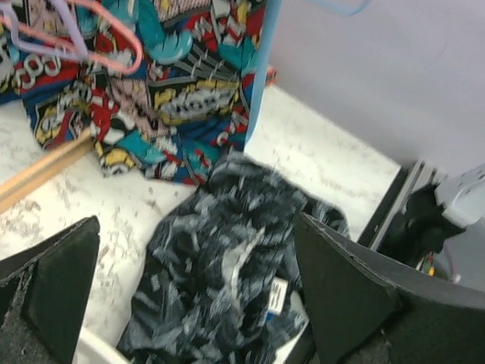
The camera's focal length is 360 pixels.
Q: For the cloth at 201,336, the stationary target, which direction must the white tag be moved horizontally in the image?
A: left
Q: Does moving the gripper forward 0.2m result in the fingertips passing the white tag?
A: yes
